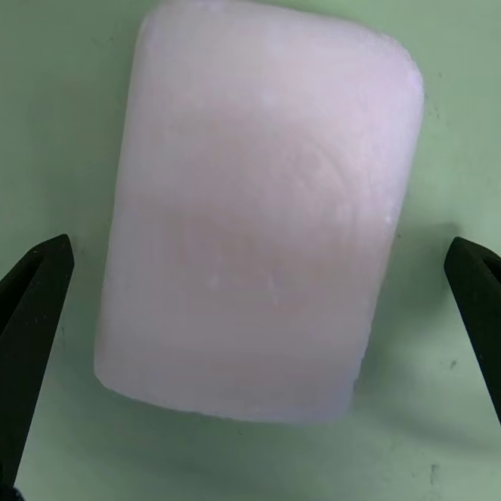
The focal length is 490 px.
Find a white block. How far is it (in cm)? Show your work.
Position in the image: (256, 211)
Edges: (115, 189), (394, 236)
Span in pixels = √((394 - 115)² + (236 - 189)²) = 283 px
True span ≈ 6.2 cm
Depth = focal length · true span / span in pixels = 490 · 6.2 / 283 = 10.7 cm
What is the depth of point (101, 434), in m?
0.142
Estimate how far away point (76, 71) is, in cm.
12.9
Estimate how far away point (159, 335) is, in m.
0.108
